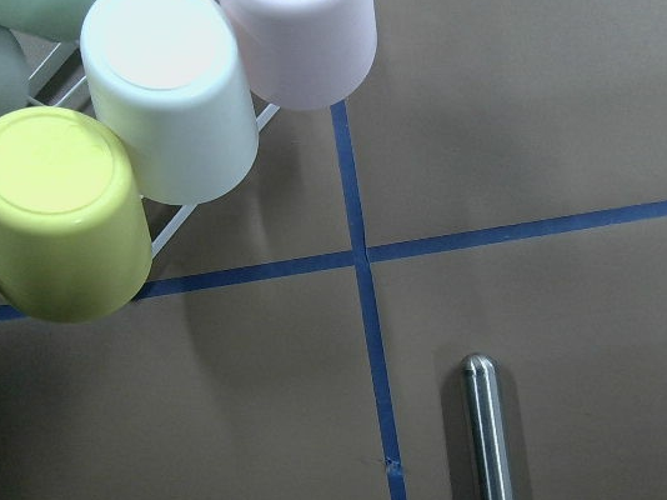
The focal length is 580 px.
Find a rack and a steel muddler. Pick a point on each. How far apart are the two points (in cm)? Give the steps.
Rack: pixel (172, 228), depth ~ 36.4 cm
Steel muddler: pixel (495, 473), depth ~ 34.7 cm
Gap across the image ~ 24.7 cm
Depth gap = 36.4 - 34.7 = 1.7 cm
Straight-line distance = sqrt(gap across the image**2 + depth gap**2) = sqrt(24.7**2 + 1.7**2) = 24.8 cm
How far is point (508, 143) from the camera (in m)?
0.366
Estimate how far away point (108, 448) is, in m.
0.369
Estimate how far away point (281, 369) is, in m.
0.367
